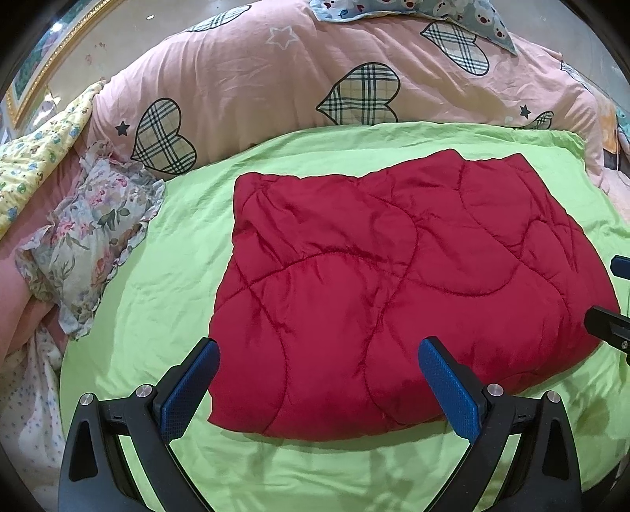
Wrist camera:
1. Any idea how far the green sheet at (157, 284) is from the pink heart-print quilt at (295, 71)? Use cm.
50.0cm or so.
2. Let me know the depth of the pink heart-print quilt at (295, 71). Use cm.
It's 38.9cm away.
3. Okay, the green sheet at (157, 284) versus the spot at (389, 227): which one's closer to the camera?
the spot at (389, 227)
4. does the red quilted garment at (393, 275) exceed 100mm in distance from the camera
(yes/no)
Yes
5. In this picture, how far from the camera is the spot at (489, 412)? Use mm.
The spot at (489, 412) sits about 51mm away.
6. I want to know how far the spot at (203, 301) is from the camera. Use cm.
I'd say 34.7cm.
